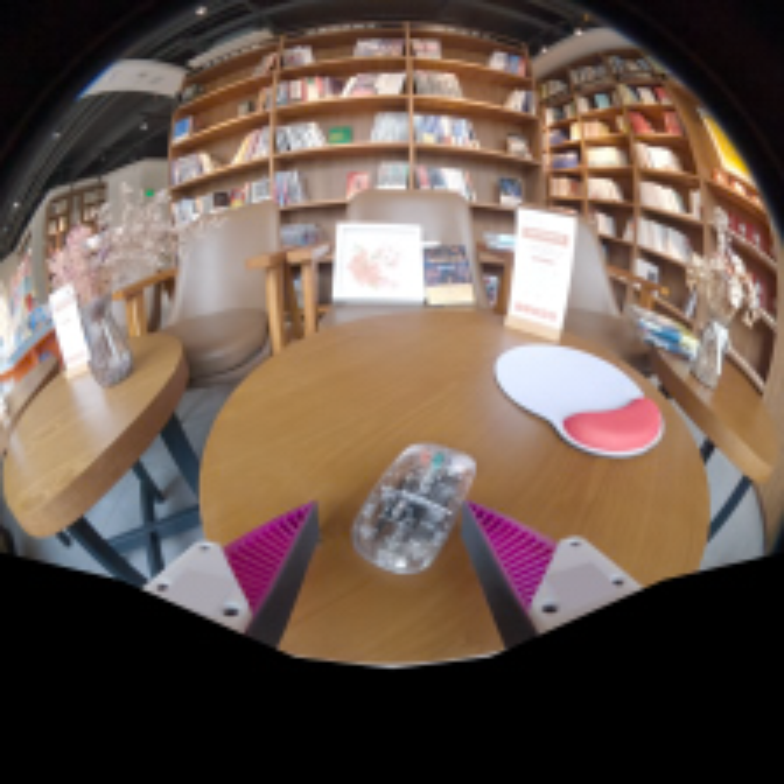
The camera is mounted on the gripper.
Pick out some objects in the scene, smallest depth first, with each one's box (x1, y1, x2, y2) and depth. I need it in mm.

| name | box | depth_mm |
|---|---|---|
| white mouse pad | [497, 346, 665, 458] | 330 |
| white sign | [508, 206, 578, 340] | 425 |
| framed picture | [332, 224, 424, 304] | 956 |
| dark book | [424, 245, 476, 304] | 957 |
| beige chair | [304, 189, 490, 326] | 979 |
| beige chair | [116, 200, 287, 385] | 1007 |
| dark book | [497, 178, 522, 206] | 1670 |

